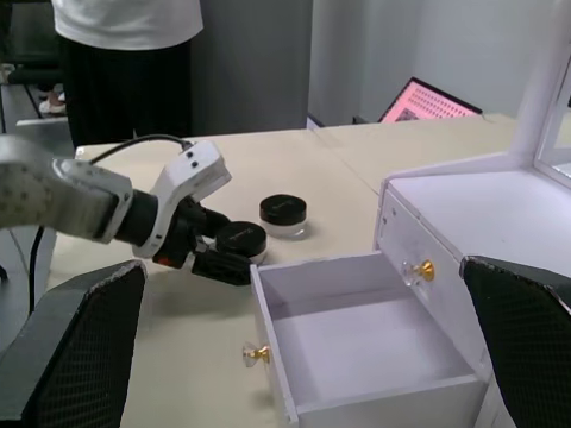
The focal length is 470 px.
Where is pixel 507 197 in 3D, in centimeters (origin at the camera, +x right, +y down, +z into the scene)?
(14.8, -1.0, 32.3)

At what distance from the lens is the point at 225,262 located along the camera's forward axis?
407 mm

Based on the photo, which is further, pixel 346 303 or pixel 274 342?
pixel 346 303

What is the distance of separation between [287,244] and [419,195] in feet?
0.612

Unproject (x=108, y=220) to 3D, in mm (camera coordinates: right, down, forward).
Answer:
(-141, 6, 366)

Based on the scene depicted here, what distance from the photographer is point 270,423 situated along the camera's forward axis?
0.973ft

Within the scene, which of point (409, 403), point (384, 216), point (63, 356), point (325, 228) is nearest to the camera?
point (63, 356)

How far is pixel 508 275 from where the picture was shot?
89 millimetres

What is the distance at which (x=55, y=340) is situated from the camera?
0.206ft

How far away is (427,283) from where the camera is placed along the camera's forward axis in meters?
0.304

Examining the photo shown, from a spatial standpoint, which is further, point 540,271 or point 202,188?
point 202,188

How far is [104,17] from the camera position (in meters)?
0.951

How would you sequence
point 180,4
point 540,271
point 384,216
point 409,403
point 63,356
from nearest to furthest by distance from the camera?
point 63,356, point 540,271, point 409,403, point 384,216, point 180,4

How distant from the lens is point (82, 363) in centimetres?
6.5

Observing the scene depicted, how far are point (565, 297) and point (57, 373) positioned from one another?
0.250 ft

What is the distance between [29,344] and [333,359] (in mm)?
297

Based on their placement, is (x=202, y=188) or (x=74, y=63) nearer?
(x=202, y=188)

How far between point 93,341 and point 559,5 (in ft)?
1.144

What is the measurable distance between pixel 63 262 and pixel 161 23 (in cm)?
69.9

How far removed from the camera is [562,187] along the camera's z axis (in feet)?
1.100

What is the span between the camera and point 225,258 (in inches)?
16.09

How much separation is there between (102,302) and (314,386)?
0.269 metres

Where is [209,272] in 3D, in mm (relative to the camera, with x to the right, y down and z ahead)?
(-67, 52, 407)
